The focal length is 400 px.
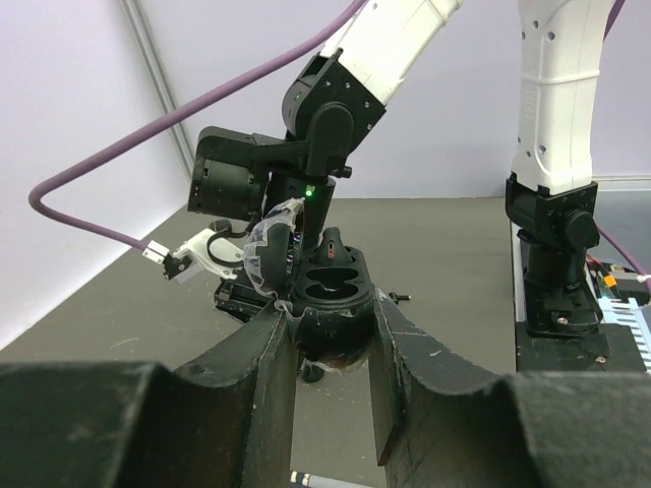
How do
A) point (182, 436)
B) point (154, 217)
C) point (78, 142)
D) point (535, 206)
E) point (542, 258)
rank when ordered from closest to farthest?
point (182, 436)
point (535, 206)
point (542, 258)
point (78, 142)
point (154, 217)

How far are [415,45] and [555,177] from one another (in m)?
0.205

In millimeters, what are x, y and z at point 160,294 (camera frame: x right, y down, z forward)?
(-277, 81, 642)

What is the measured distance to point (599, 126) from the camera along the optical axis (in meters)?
0.653

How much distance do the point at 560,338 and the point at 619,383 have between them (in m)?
0.463

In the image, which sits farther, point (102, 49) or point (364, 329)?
point (102, 49)

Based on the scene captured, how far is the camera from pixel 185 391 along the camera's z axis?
0.042m

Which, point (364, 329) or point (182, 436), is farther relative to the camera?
point (364, 329)

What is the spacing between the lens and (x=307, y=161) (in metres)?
0.309

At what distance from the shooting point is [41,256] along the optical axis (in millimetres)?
670

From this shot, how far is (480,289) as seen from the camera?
523 mm

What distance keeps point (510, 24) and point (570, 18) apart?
35.5cm

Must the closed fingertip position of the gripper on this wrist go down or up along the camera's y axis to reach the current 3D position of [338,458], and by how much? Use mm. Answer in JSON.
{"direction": "down", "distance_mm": 177}

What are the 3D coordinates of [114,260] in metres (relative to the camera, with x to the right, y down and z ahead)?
(-0.435, 0.032, 0.793)

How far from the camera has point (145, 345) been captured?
1.779ft

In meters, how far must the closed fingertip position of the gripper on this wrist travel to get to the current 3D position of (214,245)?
0.251

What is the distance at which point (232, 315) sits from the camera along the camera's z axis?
1.222 ft

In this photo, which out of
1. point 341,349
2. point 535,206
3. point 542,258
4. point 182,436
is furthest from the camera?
point 542,258

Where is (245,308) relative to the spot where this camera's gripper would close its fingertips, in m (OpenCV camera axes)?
(-0.079, 0.039, 0.213)

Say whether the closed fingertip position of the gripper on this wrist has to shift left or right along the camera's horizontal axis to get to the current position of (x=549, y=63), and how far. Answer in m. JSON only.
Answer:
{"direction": "right", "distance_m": 0.193}

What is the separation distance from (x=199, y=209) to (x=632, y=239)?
577 mm

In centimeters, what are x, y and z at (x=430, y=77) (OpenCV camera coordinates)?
(17.8, -29.7, 70.4)

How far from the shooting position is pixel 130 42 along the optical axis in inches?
32.26

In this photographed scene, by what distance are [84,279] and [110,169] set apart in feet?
0.727

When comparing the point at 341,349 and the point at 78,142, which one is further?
the point at 78,142

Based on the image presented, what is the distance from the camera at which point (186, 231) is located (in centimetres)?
82.6

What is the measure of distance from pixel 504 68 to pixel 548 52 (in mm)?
356
